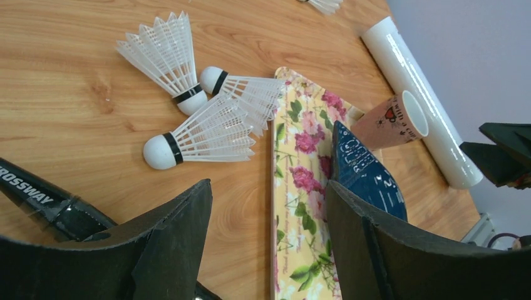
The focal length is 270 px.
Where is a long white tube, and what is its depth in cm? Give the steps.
Position in the image: (382, 39)
Endpoints: (374, 25), (470, 186)
Apparent size = √((470 - 374)² + (186 - 25)²) = 187 px
True size ≈ 39.0 cm
Distance from the camera = focal length · true size / apparent size = 270 · 39.0 / 187 = 56.3 cm
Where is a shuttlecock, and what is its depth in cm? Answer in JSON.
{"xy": [157, 50], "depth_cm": 20.5}
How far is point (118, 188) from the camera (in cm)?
19.1
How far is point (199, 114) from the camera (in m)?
0.21
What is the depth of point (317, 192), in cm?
31.3
